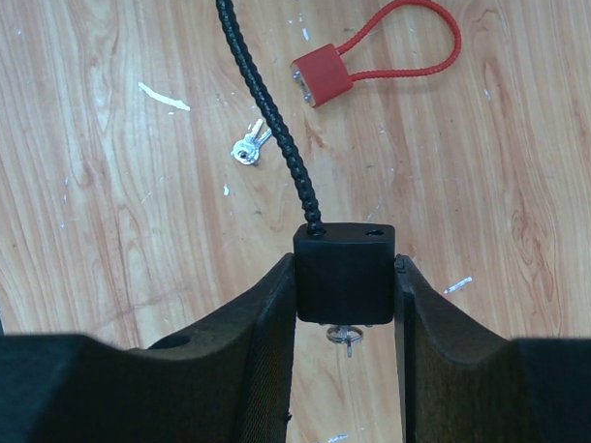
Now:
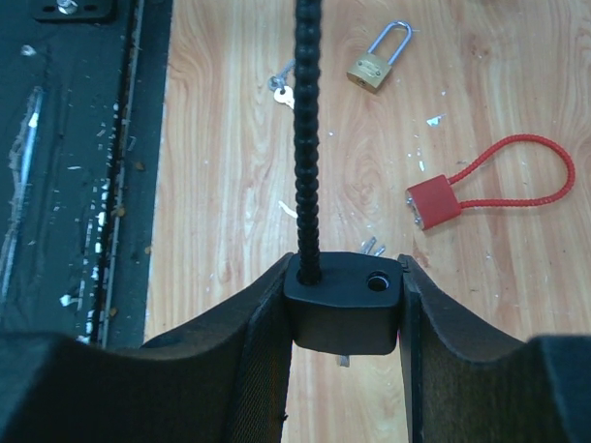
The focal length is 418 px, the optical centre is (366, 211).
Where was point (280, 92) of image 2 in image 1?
out of view
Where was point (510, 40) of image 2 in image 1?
out of view
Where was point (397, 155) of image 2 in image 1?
[277, 21]
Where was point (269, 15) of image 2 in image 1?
out of view
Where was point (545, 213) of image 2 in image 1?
[434, 82]
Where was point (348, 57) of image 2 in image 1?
out of view
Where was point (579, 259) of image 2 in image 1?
[465, 127]
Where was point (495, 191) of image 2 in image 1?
[385, 62]
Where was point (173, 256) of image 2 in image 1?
[4, 162]
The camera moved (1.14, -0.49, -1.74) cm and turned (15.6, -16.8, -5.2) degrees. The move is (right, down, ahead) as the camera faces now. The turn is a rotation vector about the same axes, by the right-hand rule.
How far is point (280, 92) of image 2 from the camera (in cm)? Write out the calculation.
Match in image 1: out of view, so can't triangulate
Depth by eye ≈ 35.4 cm
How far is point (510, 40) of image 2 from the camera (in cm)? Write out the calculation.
Match in image 1: out of view, so can't triangulate
Depth by eye ≈ 37.4 cm
